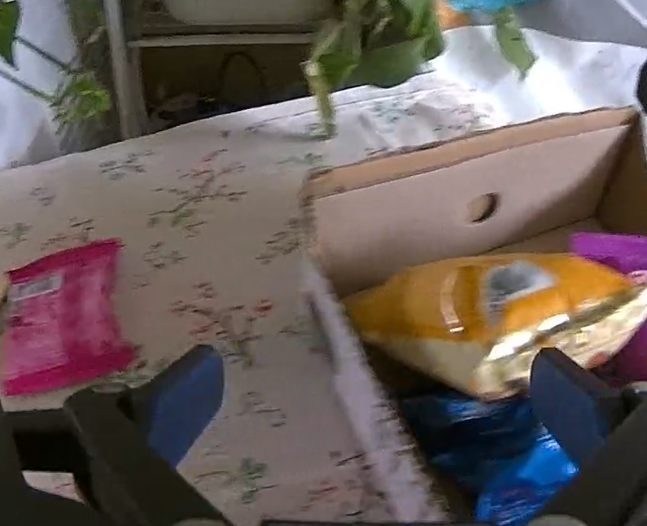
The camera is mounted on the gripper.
Tell me which of point <265, 354> and point <215, 101> sits nearer to the lens. point <265, 354>
What's the depth of point <574, 151> in this frame (m)? Just the number. 0.284
Find the distance between point <435, 162> and the camera. [m] Just the number. 0.254
